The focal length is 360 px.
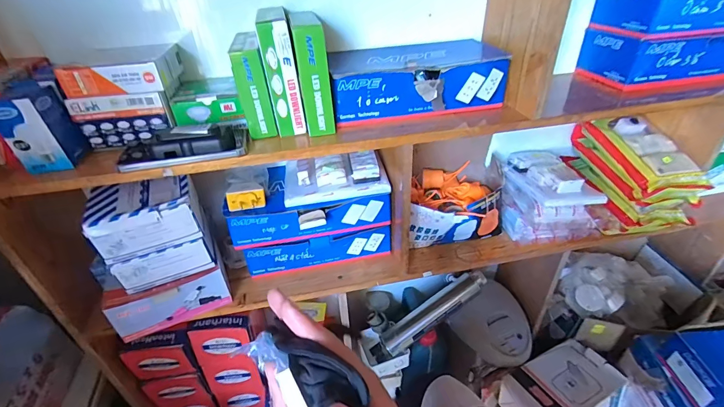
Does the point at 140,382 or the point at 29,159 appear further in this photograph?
the point at 140,382

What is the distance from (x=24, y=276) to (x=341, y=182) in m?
0.503

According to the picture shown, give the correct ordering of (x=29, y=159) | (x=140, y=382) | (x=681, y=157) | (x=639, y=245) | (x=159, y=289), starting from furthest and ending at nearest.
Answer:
(x=639, y=245)
(x=140, y=382)
(x=681, y=157)
(x=159, y=289)
(x=29, y=159)

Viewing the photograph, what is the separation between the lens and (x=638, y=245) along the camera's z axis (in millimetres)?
1037

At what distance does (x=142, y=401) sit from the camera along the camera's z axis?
771mm

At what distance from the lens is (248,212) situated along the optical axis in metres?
0.627

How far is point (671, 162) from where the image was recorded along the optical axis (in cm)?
67.1

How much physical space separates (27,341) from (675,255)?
5.337 feet

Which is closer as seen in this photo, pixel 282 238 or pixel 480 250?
pixel 282 238

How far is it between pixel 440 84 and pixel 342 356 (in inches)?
16.86

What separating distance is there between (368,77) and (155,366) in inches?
28.43

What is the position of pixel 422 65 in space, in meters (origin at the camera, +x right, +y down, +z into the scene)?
(0.091, -0.209, 0.540)

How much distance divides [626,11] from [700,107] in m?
0.228

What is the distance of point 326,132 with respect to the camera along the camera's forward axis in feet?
1.776

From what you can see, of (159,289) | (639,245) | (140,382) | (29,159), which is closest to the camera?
(29,159)

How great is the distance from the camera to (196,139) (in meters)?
0.483

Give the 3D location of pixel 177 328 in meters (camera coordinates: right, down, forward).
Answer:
(-0.377, 0.254, 0.726)

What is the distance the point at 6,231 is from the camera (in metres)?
0.508

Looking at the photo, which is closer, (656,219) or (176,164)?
(176,164)

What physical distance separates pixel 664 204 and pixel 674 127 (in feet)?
0.532

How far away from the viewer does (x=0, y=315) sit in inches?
25.62

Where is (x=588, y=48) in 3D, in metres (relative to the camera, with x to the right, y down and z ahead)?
(0.442, -0.303, 0.694)

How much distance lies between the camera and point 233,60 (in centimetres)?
47.6
